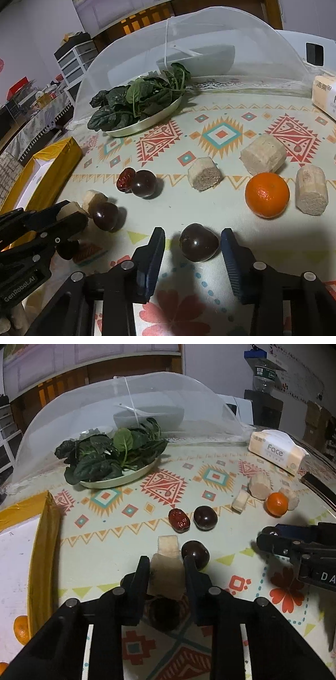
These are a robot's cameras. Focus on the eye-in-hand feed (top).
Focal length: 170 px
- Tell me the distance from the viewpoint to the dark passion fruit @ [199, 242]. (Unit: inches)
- 4.4 inches or so.
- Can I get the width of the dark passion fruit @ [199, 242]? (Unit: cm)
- About 2.8 centimeters.
